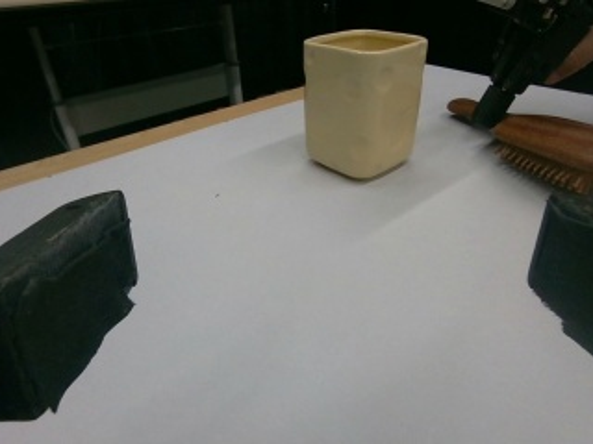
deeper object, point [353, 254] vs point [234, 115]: point [234, 115]
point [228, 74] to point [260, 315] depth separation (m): 1.553
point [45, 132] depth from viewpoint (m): 1.507
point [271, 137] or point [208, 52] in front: point [271, 137]
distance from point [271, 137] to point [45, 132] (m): 1.422
